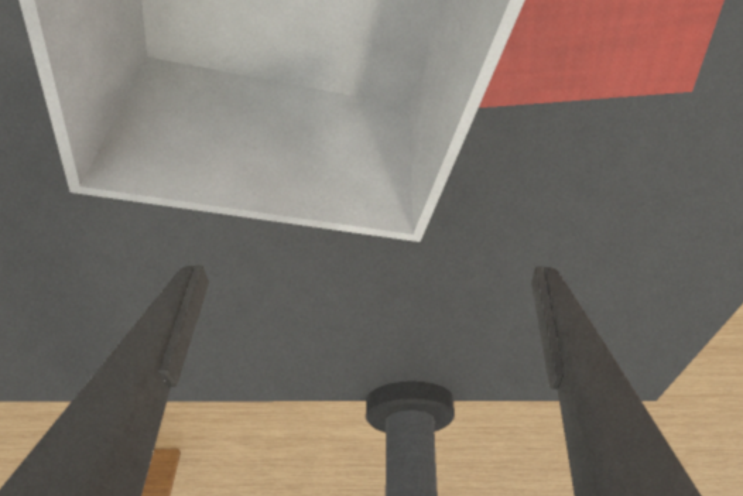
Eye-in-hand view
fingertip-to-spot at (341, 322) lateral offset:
4.8 cm left
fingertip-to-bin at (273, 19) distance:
16.8 cm
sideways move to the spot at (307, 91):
4.3 cm left
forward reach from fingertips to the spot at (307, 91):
15.7 cm
